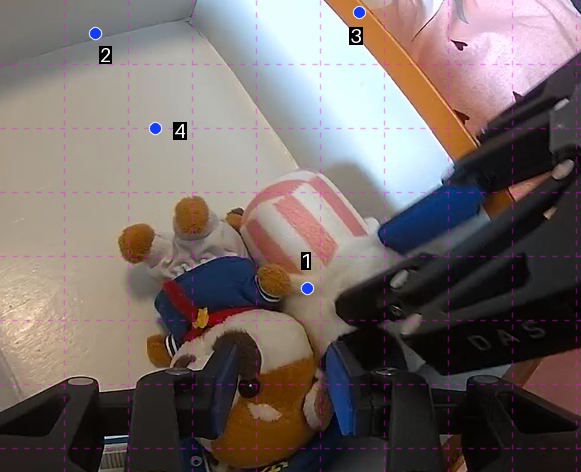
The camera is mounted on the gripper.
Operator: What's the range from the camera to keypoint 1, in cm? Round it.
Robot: ~18 cm
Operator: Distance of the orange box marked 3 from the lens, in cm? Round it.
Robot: ~20 cm
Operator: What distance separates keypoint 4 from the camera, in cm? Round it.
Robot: ~25 cm
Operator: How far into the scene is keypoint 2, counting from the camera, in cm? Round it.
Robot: ~25 cm
